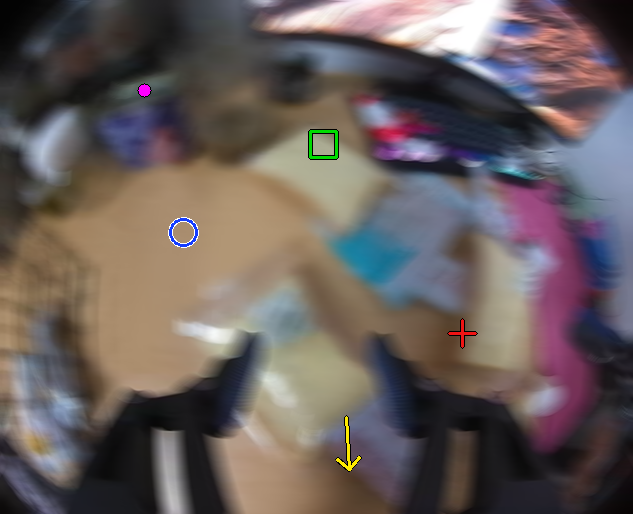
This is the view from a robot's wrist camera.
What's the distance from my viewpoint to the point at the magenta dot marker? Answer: In this image, the depth of the point at the magenta dot marker is roughly 125 millimetres.
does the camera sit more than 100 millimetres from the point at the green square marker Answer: Yep.
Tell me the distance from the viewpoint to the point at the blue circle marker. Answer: From the viewpoint of this photo, the point at the blue circle marker is 167 millimetres away.
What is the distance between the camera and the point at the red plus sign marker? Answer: The point at the red plus sign marker lies at roughly 158 millimetres from the camera.
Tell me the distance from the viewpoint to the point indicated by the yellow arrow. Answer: The distance from the camera to the point indicated by the yellow arrow is 125 millimetres.
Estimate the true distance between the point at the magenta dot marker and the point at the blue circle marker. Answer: Going straight from the point at the magenta dot marker to the point at the blue circle marker covers 136 millimetres.
